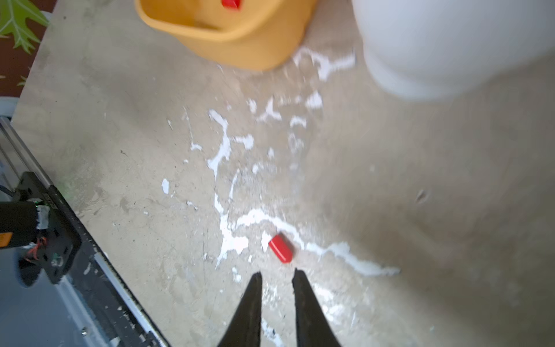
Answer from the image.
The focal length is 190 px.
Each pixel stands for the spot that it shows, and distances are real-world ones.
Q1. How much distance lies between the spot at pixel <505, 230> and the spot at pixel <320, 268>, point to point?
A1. 12.4cm

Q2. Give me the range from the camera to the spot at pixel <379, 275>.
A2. 14.8cm

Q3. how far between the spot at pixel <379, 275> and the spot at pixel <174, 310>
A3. 21.0cm

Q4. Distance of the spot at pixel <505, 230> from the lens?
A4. 12.6cm

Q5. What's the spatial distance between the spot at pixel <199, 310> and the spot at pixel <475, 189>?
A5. 25.7cm

